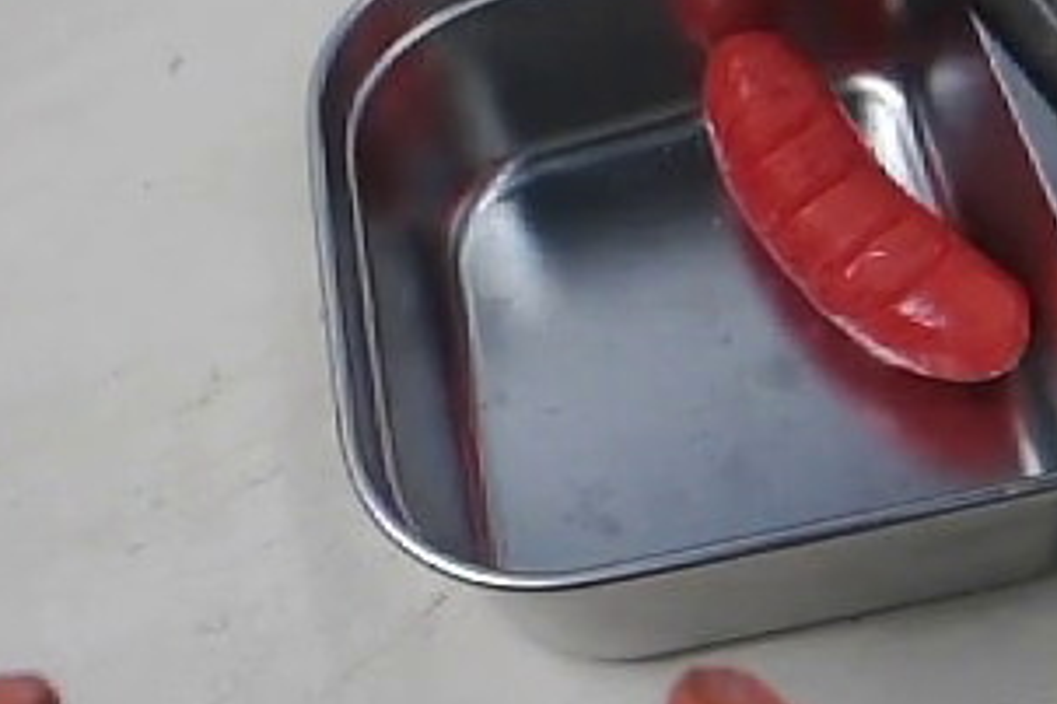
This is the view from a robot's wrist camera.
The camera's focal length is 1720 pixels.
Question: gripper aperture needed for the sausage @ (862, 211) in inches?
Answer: 1.1

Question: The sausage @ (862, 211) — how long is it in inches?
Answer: 3.6

